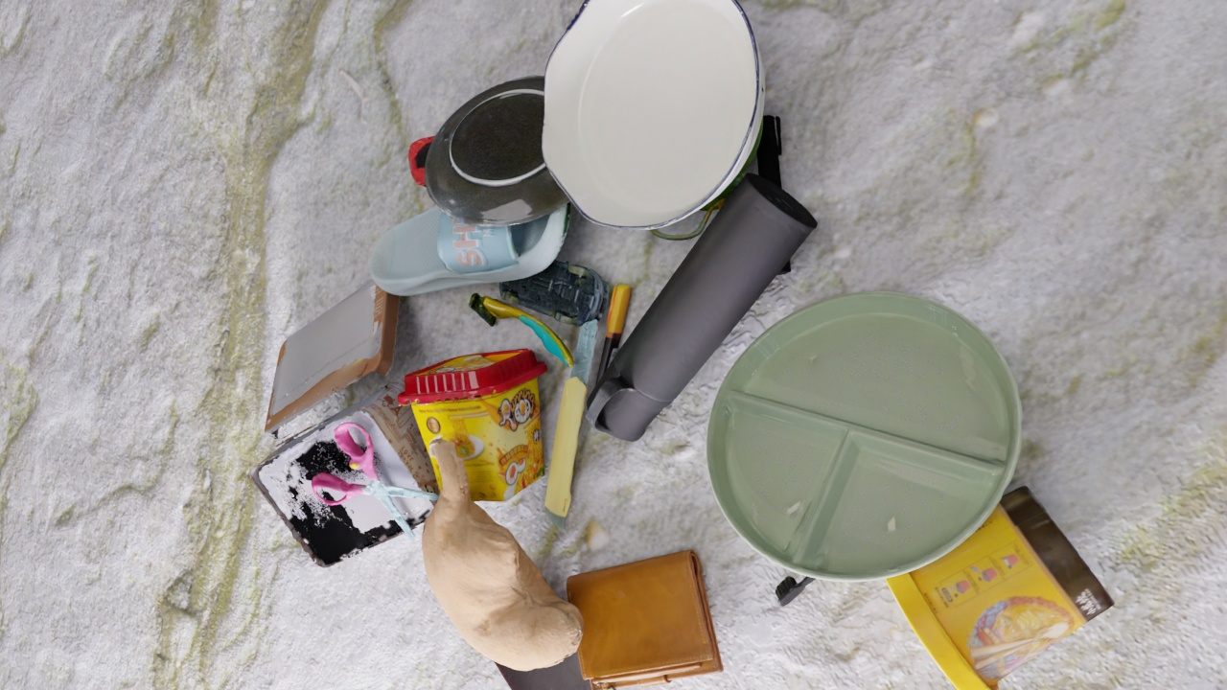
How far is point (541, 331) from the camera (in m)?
0.801
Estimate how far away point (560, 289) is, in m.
0.801
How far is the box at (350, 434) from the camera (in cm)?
88.9
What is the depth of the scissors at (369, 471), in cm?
81.5
